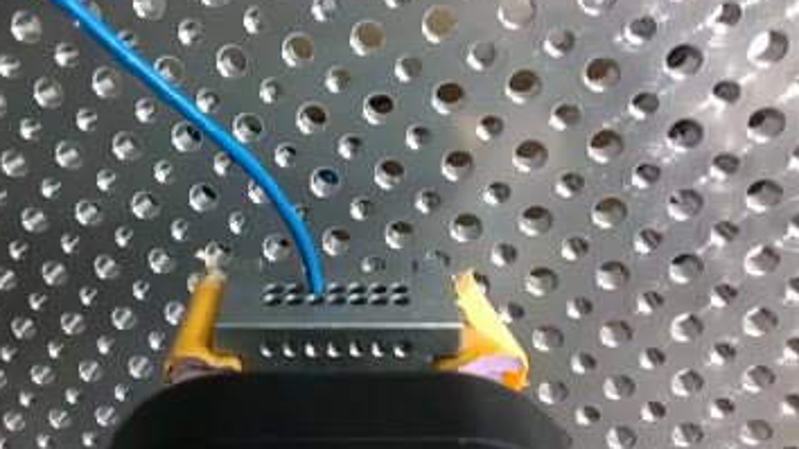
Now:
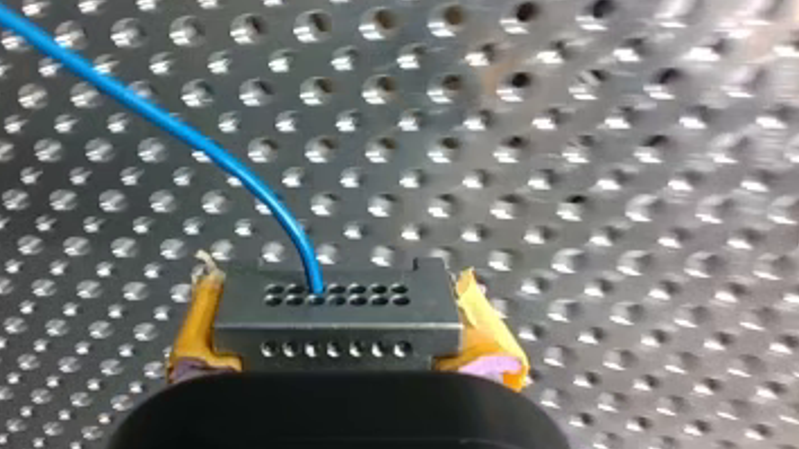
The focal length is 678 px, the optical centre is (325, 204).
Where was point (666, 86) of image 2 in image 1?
out of view
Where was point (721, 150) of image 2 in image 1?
out of view
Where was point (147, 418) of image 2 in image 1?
on the gripper
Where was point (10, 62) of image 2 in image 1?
[180, 162]
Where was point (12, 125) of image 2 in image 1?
[177, 230]
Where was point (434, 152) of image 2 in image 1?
[669, 208]
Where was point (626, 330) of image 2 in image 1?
out of view
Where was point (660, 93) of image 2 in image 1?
out of view
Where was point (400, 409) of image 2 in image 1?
on the gripper
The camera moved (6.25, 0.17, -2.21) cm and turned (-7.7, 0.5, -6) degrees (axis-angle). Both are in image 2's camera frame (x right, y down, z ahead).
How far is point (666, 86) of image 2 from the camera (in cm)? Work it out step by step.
Same point in image 1: out of view, so can't triangulate
Estimated depth ≈ 19.2 cm
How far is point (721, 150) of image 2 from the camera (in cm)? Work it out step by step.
Same point in image 1: out of view, so can't triangulate
Estimated depth ≈ 19.8 cm
